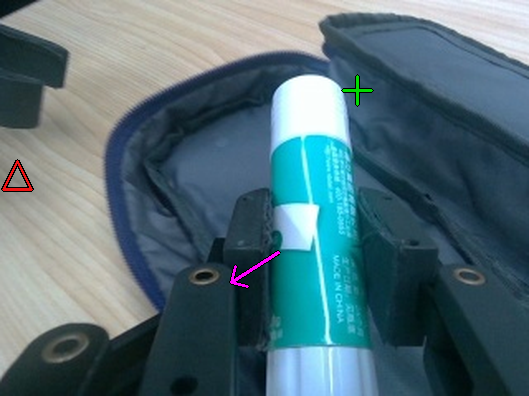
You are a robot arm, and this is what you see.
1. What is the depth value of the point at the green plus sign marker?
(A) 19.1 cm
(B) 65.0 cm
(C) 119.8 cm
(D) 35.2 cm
(A) 19.1 cm
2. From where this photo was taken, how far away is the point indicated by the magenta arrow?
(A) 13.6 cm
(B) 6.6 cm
(B) 6.6 cm
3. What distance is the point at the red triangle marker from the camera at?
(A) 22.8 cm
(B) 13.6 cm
(A) 22.8 cm
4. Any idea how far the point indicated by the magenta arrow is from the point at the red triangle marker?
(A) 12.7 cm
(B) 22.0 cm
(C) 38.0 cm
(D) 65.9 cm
(B) 22.0 cm
